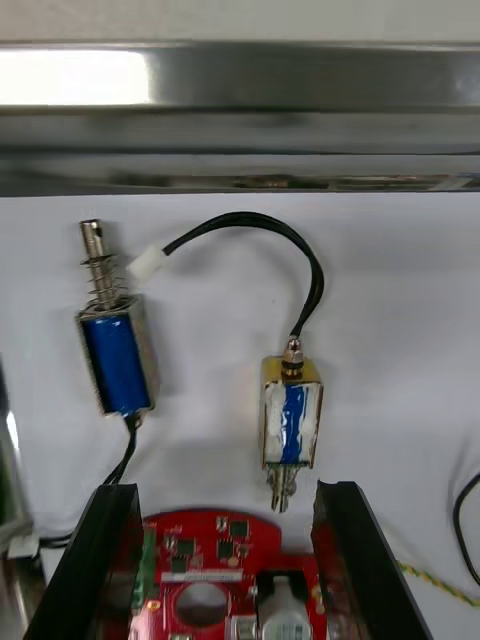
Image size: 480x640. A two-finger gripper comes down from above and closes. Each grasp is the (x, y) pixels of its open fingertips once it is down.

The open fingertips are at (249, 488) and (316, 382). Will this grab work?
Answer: No

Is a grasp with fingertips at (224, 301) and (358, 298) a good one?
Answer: No

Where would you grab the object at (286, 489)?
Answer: [[221, 432], [341, 430]]

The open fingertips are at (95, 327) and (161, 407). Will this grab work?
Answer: No

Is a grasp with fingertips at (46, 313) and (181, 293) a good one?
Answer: Yes

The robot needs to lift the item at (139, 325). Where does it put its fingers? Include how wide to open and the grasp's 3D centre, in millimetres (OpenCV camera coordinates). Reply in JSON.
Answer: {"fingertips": [[47, 327], [184, 302]], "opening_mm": 38, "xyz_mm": [-31, 1, 107]}

